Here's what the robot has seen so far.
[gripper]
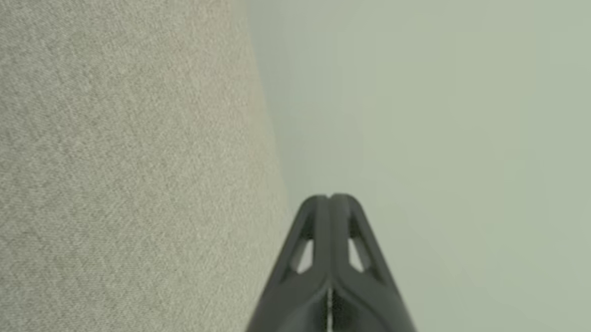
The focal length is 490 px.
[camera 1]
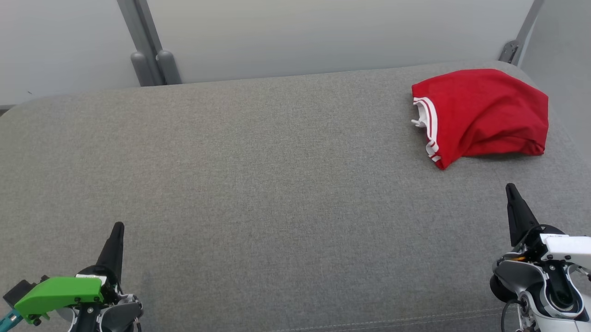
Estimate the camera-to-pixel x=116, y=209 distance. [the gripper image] 243 mm
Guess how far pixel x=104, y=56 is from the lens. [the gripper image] 240 mm
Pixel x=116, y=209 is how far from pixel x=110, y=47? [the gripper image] 79 mm
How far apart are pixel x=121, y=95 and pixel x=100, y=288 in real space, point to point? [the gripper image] 96 mm
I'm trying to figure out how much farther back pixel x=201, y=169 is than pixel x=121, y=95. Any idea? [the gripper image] 93 mm
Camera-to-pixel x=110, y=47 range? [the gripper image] 245 mm
